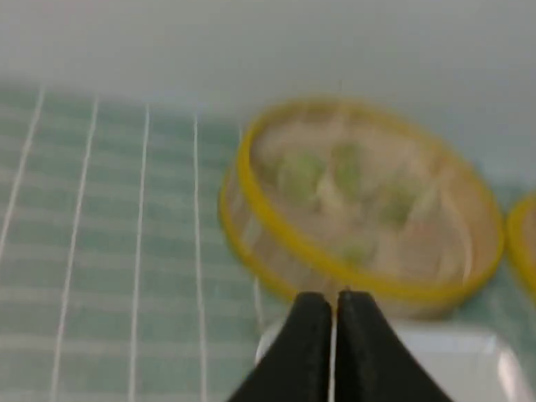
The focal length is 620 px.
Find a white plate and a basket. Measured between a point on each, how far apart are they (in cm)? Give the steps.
White plate: pixel (466, 358), depth ≈ 52.9 cm
Basket: pixel (296, 266), depth ≈ 48.3 cm
Difference across the image ≈ 16.4 cm
Depth difference = 52.9 - 48.3 = 4.6 cm
Total distance = √(difference across the image² + depth difference²) = √(16.4² + 4.6²) = 17.0 cm
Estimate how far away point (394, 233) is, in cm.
58.3
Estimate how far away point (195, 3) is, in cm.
54.7
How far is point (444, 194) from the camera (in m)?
0.645
